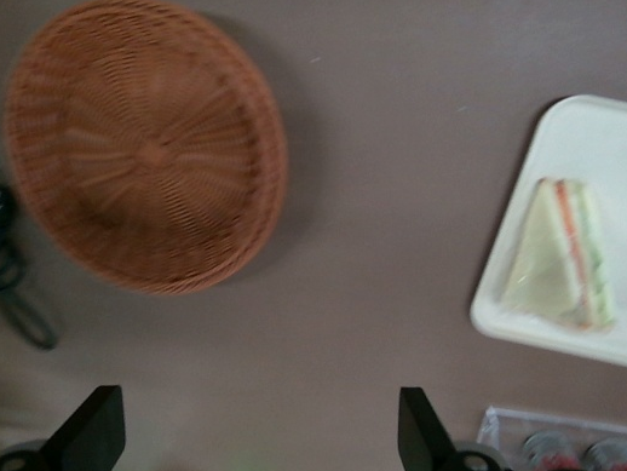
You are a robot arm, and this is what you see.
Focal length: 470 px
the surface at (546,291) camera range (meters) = 0.512
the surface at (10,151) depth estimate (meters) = 0.469
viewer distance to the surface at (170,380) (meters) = 0.616
